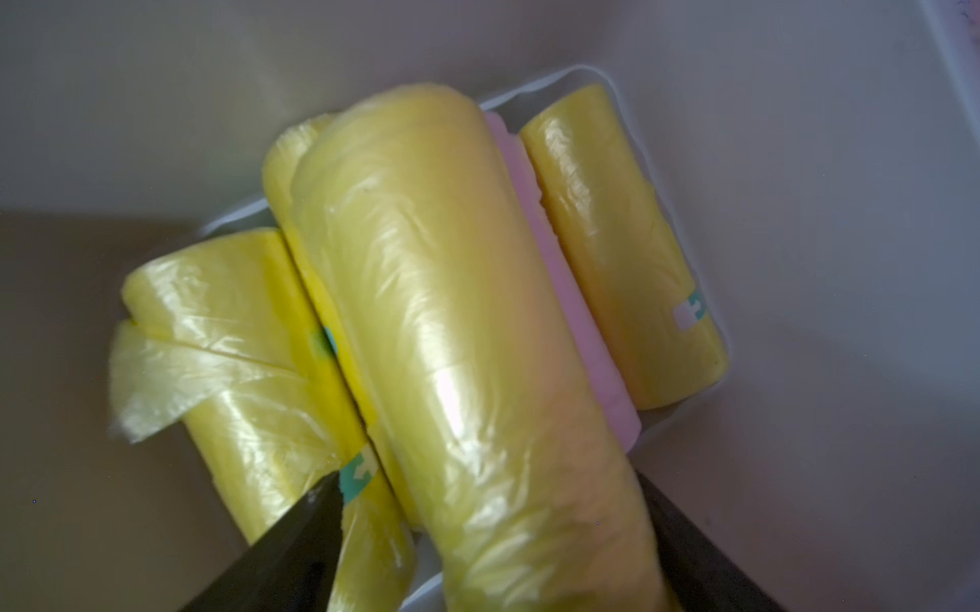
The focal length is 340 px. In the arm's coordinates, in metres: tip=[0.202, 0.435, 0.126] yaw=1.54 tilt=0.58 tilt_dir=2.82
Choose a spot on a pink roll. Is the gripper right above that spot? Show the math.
Pink roll: pixel (607, 383)
Spot straight below the gripper: (483, 497)
Error right in the picture ≈ 0.054 m
Error up in the picture ≈ 0.025 m
Picture right, in the arm's axes = (cos(yaw), sin(yaw)) = (cos(1.54), sin(1.54)) = (0.031, 1.000)
Picture up, in the arm's axes = (-sin(yaw), cos(yaw)) = (-1.000, 0.031)
Move = error right × picture right + error up × picture up = 0.054 × (0.031, 1.000) + 0.025 × (-1.000, 0.031) = (-0.023, 0.055) m
Goal = tip + move = (0.202, 0.435) + (-0.023, 0.055) = (0.179, 0.490) m
Length of the move = √((-0.023)² + 0.055²) = 0.060 m
Lined up (within 0.02 m)? 0.060 ≥ 0.02, so no
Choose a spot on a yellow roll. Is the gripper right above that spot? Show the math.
Yellow roll: pixel (648, 307)
Spot straight below the gripper: (483, 497)
Error right in the picture ≈ 0.073 m
Error up in the picture ≈ 0.053 m
Picture right, in the arm's axes = (cos(yaw), sin(yaw)) = (cos(1.54), sin(1.54)) = (0.031, 1.000)
Picture up, in the arm's axes = (-sin(yaw), cos(yaw)) = (-1.000, 0.031)
Move = error right × picture right + error up × picture up = 0.073 × (0.031, 1.000) + 0.053 × (-1.000, 0.031) = (-0.051, 0.075) m
Goal = tip + move = (0.202, 0.435) + (-0.051, 0.075) = (0.151, 0.510) m
Length of the move = √((-0.051)² + 0.075²) = 0.091 m
Lined up (within 0.02 m)? 0.091 ≥ 0.02, so no
